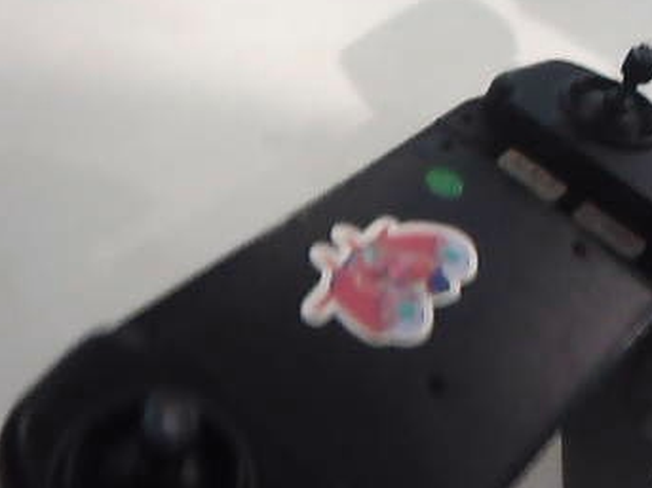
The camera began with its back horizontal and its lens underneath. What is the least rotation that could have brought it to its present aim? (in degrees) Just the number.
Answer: 41
